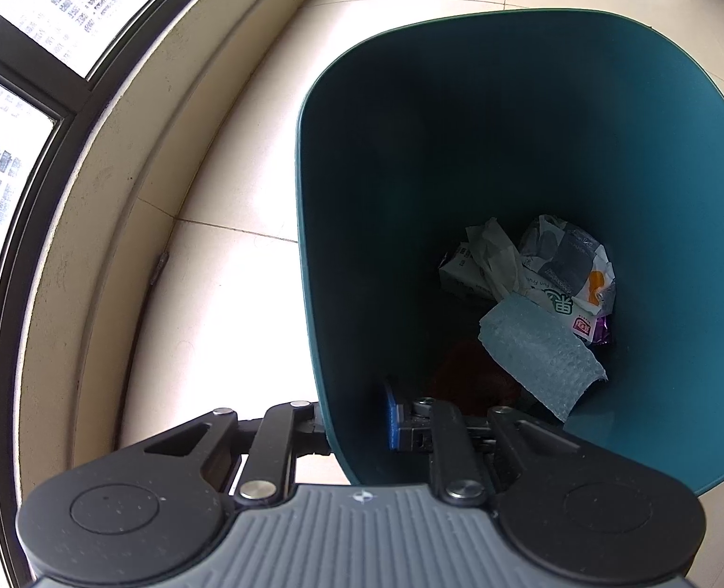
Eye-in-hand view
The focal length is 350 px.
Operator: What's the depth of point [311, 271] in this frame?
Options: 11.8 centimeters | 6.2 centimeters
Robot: 11.8 centimeters
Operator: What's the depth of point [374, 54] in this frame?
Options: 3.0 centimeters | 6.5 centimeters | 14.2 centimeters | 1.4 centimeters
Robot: 14.2 centimeters
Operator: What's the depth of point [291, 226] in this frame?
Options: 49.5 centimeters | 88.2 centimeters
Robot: 49.5 centimeters
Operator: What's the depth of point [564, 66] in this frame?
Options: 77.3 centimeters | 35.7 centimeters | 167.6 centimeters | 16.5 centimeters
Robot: 16.5 centimeters
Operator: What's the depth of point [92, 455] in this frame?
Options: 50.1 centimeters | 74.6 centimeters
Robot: 50.1 centimeters
